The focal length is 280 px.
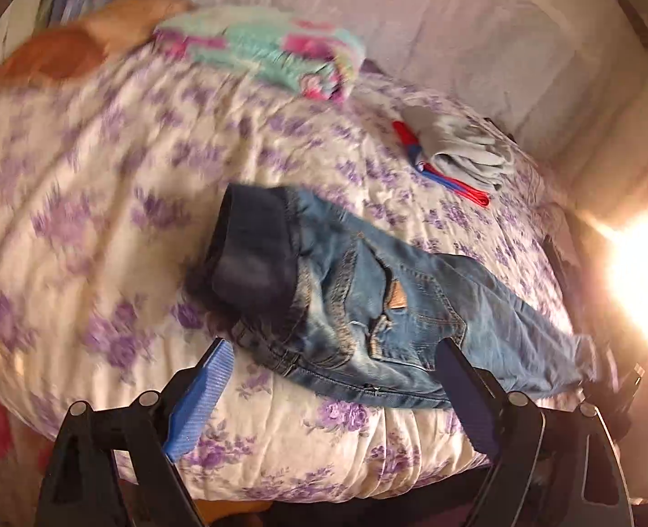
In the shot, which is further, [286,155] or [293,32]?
[293,32]

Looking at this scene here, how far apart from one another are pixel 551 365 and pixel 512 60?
0.895m

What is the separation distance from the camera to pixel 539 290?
452 millimetres

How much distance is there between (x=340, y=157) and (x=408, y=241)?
14.3 centimetres

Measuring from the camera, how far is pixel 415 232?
34.7 centimetres

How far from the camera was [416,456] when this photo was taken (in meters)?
0.175

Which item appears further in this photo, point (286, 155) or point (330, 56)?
point (330, 56)

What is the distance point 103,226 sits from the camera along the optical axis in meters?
0.161

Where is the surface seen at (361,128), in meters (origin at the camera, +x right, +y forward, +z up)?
(0.068, 0.469, 0.249)

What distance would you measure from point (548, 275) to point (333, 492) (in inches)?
26.14

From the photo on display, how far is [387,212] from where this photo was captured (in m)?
0.352

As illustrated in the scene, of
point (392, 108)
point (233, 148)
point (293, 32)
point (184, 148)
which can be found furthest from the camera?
point (392, 108)

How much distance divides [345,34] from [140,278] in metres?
0.767

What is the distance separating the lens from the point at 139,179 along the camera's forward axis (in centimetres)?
19.3

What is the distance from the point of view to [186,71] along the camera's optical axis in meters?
0.350

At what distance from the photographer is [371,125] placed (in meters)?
0.503

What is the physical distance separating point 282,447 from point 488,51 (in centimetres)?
103.8

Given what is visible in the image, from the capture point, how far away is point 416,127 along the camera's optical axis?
0.485m

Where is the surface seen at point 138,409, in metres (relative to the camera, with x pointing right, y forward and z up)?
(-0.057, 0.062, -0.043)

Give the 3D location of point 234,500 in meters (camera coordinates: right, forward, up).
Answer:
(-0.061, 0.128, -0.155)

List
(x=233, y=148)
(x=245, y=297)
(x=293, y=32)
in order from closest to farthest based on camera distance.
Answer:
(x=245, y=297), (x=233, y=148), (x=293, y=32)

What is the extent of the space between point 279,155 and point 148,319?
23.4 cm

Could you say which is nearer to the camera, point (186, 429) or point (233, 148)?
point (186, 429)
